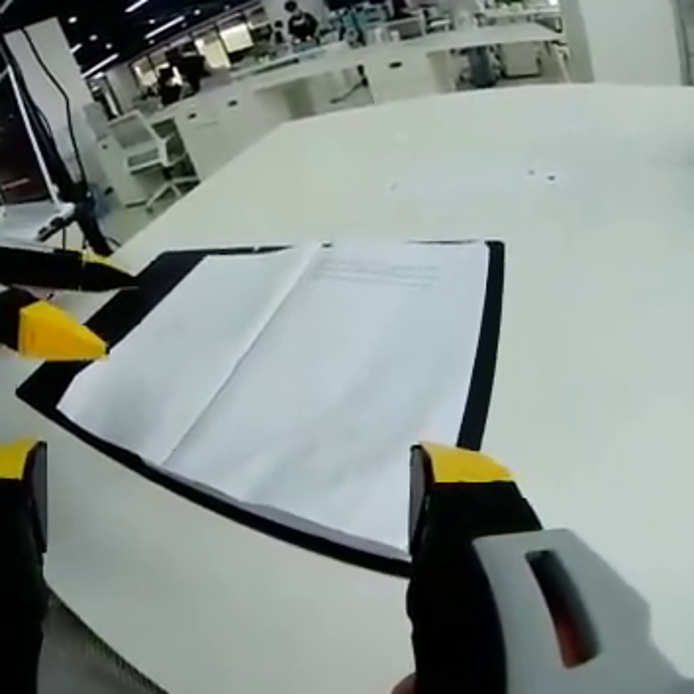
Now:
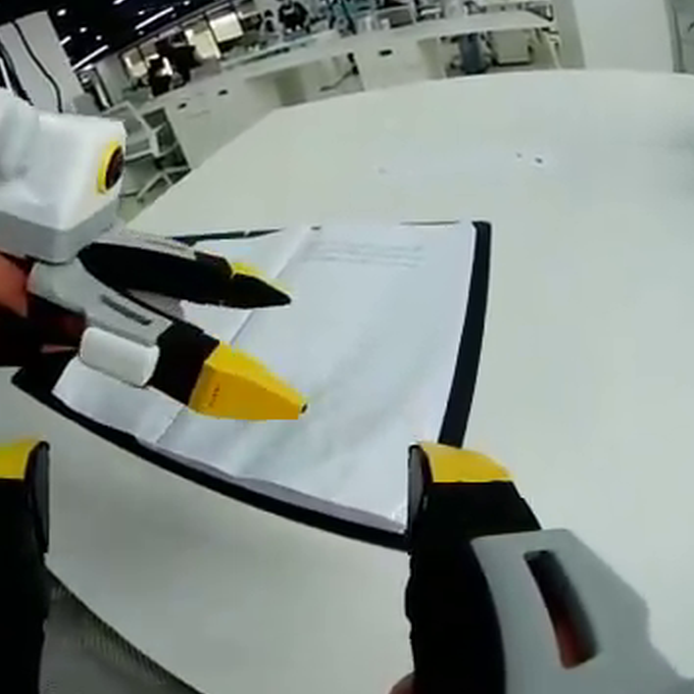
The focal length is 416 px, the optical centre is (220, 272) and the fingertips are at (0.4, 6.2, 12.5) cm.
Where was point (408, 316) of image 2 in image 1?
[421, 337]
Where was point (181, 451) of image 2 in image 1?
[187, 474]
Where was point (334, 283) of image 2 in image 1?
[345, 303]
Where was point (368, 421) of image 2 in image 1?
[379, 447]
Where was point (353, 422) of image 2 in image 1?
[364, 447]
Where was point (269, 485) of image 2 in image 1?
[278, 511]
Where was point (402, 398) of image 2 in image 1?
[414, 422]
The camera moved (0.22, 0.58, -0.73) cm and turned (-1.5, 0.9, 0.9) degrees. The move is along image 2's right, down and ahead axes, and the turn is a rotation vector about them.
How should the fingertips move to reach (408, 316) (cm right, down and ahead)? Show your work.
In image 1: (421, 337)
Lens distortion: too large to triangulate
Depth by eye: about 29.3 cm
Right of the camera: about 14.4 cm
Down from the camera: about 3.4 cm
From the fingertips = (right, down, depth) - fingertips = (14.4, 3.4, 29.3) - (0.4, 6.2, 12.5) = (14.0, -2.8, 16.8) cm
Would closing now pinch that exact spot? no
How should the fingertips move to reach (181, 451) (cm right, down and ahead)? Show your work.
In image 1: (187, 474)
Lens distortion: too large to triangulate
Depth by eye: about 27.1 cm
Right of the camera: about -2.7 cm
Down from the camera: about 12.6 cm
From the fingertips = (right, down, depth) - fingertips = (-2.7, 12.6, 27.1) - (0.4, 6.2, 12.5) = (-3.1, 6.4, 14.6) cm
Would closing now pinch that exact spot? no
